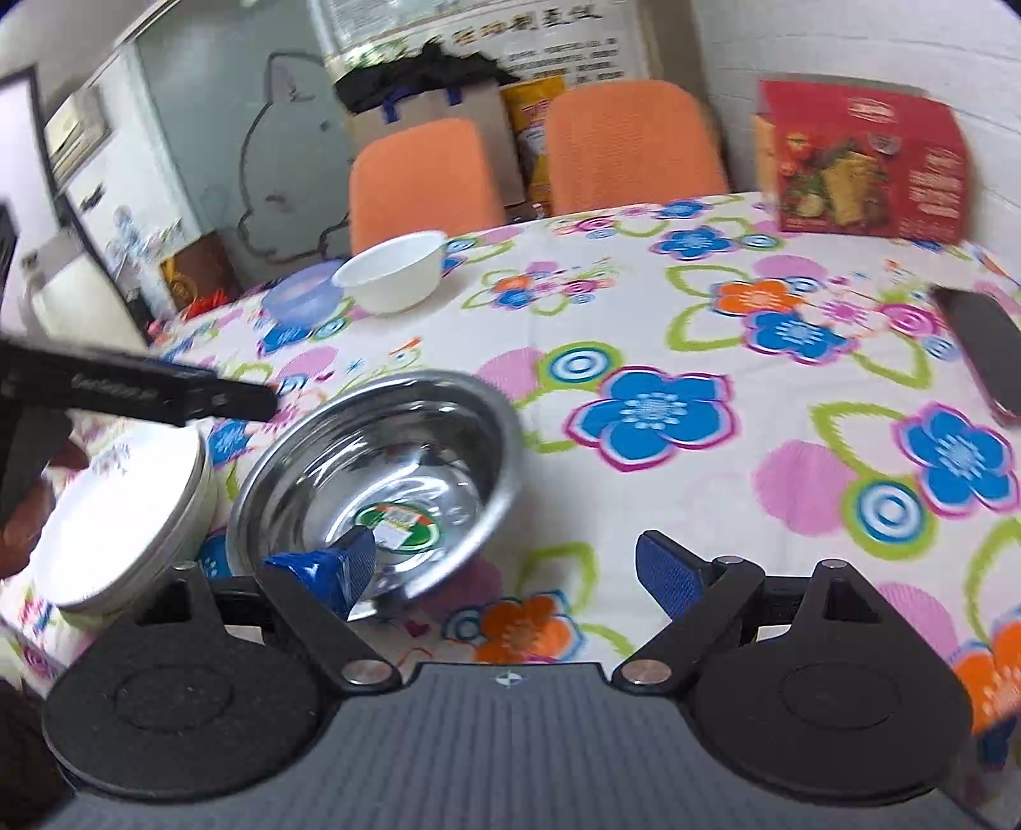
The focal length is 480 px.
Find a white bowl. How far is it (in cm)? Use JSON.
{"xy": [395, 275], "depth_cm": 39.0}
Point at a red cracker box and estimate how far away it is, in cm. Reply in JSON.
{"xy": [845, 159], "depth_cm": 31.5}
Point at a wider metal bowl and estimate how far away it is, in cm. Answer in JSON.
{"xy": [420, 451], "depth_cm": 24.7}
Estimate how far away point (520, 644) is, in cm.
16.8
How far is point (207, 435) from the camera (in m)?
0.356
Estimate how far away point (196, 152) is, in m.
1.316
